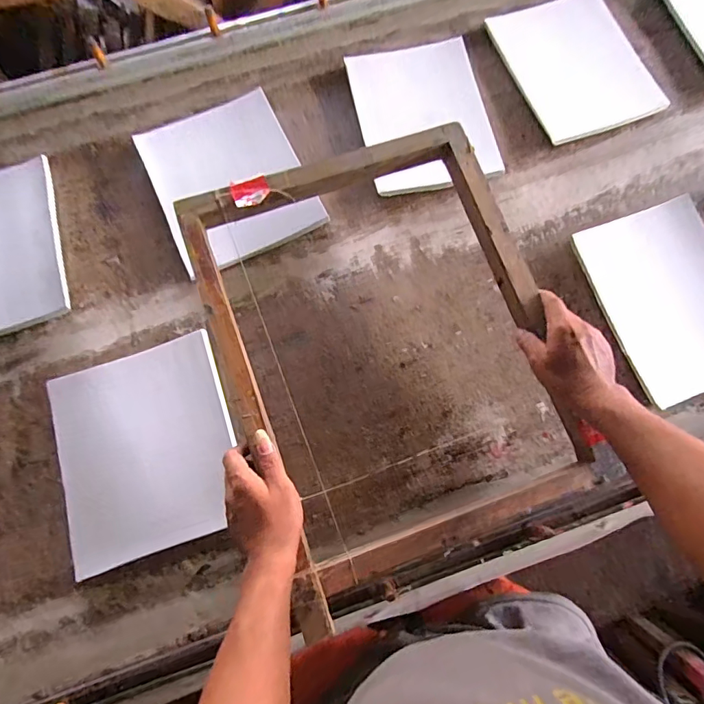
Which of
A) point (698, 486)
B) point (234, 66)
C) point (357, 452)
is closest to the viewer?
point (698, 486)

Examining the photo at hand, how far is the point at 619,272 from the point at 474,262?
0.197 m

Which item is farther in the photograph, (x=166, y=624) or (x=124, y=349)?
(x=124, y=349)

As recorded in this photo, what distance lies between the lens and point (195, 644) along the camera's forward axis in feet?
1.826

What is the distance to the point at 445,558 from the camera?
551mm

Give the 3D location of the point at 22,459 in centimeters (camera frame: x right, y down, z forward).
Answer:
(-43.2, 14.1, 61.4)

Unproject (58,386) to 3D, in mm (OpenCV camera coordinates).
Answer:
(-380, 45, 607)

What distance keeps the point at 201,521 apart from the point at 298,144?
57.6cm

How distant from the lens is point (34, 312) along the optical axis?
0.663m

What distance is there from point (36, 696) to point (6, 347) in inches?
17.12

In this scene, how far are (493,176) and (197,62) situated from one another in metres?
0.510

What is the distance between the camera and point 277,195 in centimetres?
60.3

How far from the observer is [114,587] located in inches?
22.35

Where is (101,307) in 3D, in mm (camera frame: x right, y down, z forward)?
(-359, -64, 673)

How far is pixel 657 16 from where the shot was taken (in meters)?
0.799

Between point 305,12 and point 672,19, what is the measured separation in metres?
0.617

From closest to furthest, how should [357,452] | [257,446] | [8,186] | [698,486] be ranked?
[698,486] → [257,446] → [357,452] → [8,186]

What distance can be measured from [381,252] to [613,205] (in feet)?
1.174

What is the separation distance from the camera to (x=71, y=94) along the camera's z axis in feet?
2.460

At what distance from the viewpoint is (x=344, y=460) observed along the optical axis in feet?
2.017

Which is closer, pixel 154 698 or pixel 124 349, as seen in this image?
pixel 154 698

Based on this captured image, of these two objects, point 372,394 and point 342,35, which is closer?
point 372,394

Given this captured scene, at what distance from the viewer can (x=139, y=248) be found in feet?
2.303
